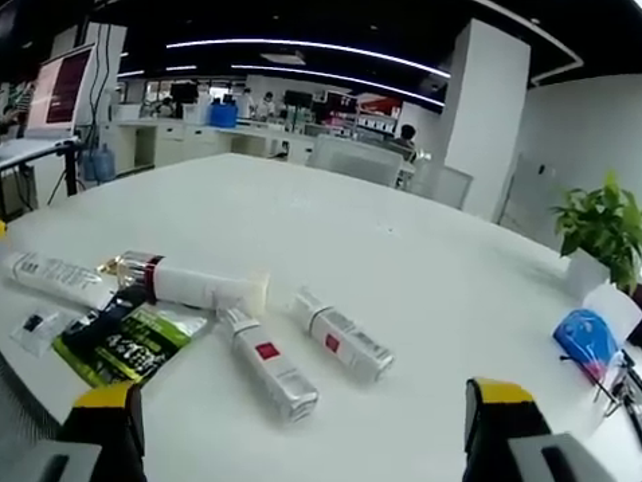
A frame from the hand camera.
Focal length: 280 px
I want to know how far the surface at column 245, row 169 is from the surface at column 347, row 470. (Unit: inches) Tell me briefly.
roughly 35.4 in
Estimate depth: the surface at column 230, row 117. (Unit: inches) Tell me briefly.
105.0 in from the camera.
When you look at this picture and think about how far things are from the camera, which would you say is nearer, the surface at column 171, row 322 or the surface at column 419, row 330? Tell me briefly.
It's the surface at column 171, row 322.
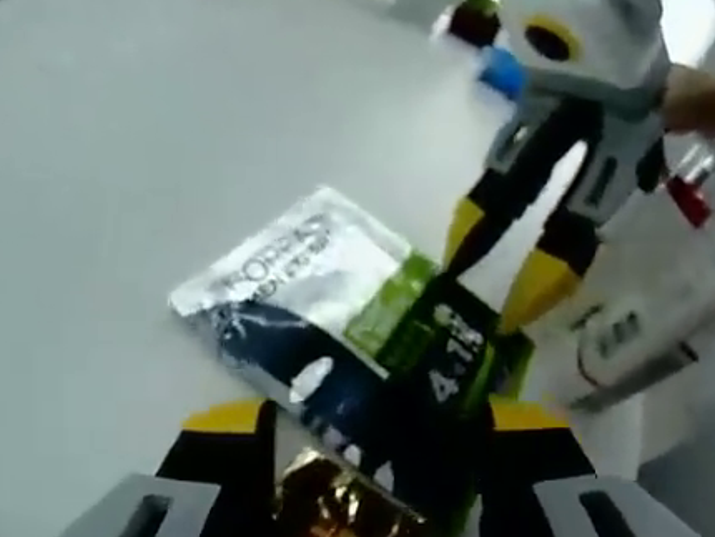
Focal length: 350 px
I want to know how far the surface at column 296, row 421 is from the surface at column 516, row 127. (Unit: inches) Tell me briefly.
roughly 7.1 in
Estimate depth: the surface at column 516, row 127. (Unit: inches) Tell me briefly.
6.7 in from the camera.
When you look at this picture and think about how far things are from the camera, which would you say is nearer, the surface at column 617, row 388 or the surface at column 296, row 421? Tell me briefly.
It's the surface at column 296, row 421.
